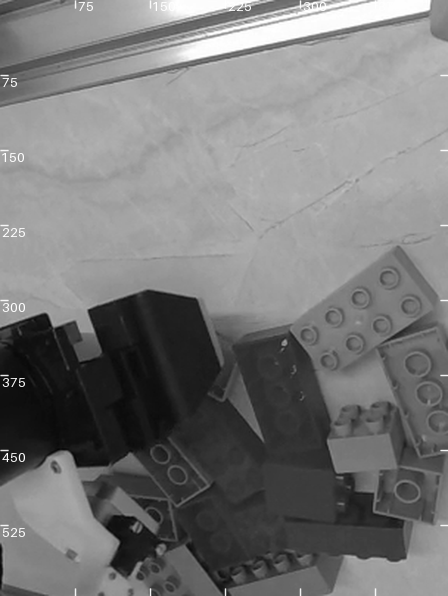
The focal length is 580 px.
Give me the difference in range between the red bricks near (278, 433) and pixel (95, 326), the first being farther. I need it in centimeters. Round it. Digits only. 5
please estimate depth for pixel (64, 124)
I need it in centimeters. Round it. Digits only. 33
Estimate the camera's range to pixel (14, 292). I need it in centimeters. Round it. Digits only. 38
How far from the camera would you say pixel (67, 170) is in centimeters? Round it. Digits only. 34
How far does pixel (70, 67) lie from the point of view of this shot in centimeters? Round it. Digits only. 32
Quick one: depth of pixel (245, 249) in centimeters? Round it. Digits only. 31
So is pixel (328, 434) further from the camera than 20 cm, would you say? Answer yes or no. Yes.
